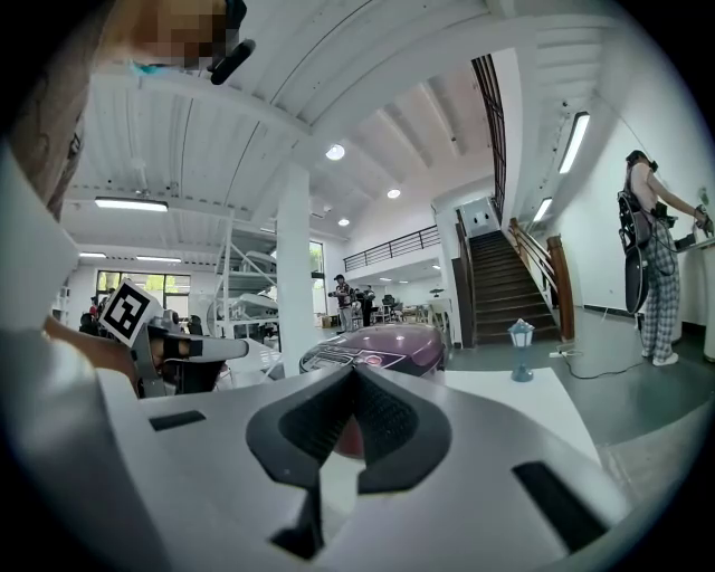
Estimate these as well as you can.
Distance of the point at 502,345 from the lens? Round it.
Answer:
6 feet
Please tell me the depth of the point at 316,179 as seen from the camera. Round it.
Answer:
20 feet
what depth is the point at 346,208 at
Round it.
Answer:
27 feet
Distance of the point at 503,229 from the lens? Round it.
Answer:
14 feet
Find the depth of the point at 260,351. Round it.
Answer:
6 feet
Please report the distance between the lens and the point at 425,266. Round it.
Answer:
24 feet
